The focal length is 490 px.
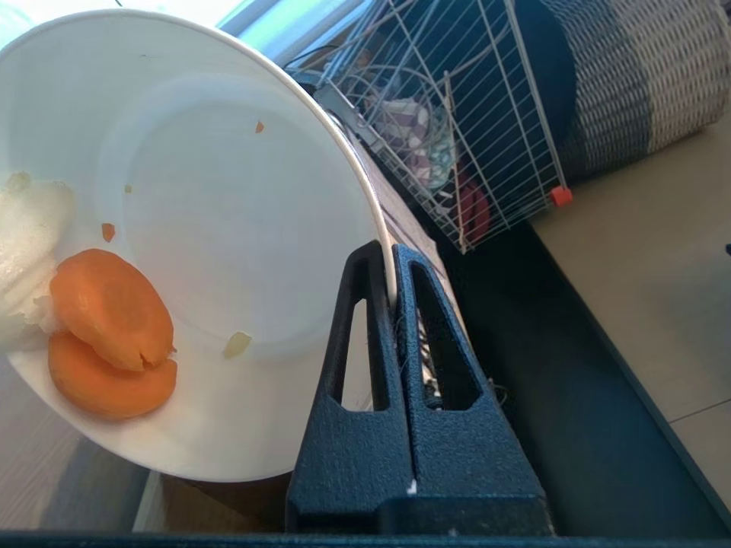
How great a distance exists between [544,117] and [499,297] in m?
0.35

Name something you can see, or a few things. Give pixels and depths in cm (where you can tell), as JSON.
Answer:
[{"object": "woven basket", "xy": [652, 68], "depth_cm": 85.6}, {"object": "wire rack", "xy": [460, 114]}, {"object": "white dish", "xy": [218, 198], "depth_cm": 16.9}]

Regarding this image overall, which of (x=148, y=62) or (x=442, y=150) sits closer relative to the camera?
(x=148, y=62)

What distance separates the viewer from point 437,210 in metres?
0.97

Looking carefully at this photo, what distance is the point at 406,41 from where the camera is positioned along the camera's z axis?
81.7 centimetres

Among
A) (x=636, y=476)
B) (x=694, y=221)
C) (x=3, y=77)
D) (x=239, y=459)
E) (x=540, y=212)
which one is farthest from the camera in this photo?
(x=540, y=212)

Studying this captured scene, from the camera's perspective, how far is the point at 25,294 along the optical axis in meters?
0.14

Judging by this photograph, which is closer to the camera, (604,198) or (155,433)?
(155,433)

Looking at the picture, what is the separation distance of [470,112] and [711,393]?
22.38 inches

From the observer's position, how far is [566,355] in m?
0.84

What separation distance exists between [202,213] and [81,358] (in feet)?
0.20

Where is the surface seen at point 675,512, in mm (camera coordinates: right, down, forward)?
(390, 301, 625)

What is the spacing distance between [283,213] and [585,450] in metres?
0.73

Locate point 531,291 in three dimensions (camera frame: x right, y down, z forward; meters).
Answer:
(0.318, 0.035, 0.957)

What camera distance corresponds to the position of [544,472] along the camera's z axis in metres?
0.75

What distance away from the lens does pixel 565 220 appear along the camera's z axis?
100.1 cm

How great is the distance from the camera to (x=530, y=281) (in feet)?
3.19

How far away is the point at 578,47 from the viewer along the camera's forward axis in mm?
828
